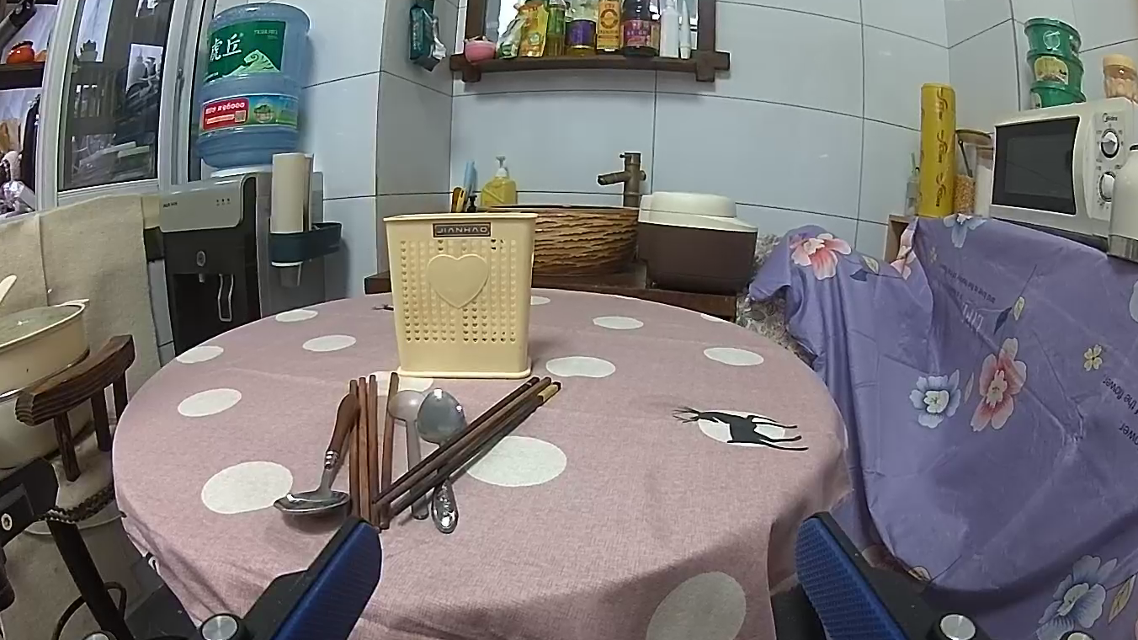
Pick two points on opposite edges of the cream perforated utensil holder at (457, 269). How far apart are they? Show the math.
Physical size ≈ 13.1 cm
Edges: (392, 295), (529, 295)
Size in the image = 529 − 392 = 137 px
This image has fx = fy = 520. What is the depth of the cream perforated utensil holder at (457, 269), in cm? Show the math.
Distance from the camera = focal length × physical size / size in the image = 520 × 13.1 / 137 = 49.7 cm
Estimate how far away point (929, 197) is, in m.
1.028
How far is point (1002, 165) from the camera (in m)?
0.783
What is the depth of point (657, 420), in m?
0.419
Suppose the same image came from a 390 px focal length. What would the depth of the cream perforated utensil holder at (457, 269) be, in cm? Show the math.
Distance from the camera = focal length × physical size / size in the image = 390 × 13.1 / 137 = 37.3 cm
